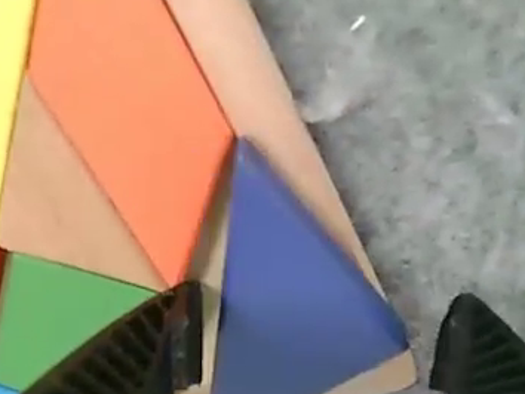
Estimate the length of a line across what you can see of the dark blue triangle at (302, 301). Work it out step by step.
Real size: about 3.3 cm
Endpoints: (223, 293), (392, 310)
Size in the image = sqrt((392 - 223)^2 + (310 - 293)^2) = 170 px
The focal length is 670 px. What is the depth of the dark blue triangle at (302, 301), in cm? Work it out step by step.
Distance = focal length * real size / size in the image = 670 * 3.3 / 170 = 13.0 cm
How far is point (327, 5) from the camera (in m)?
0.129
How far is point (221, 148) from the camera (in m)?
0.129
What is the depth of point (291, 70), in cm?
13.4
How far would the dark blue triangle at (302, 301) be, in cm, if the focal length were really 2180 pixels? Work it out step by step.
Distance = focal length * real size / size in the image = 2180 * 3.3 / 170 = 42.3 cm
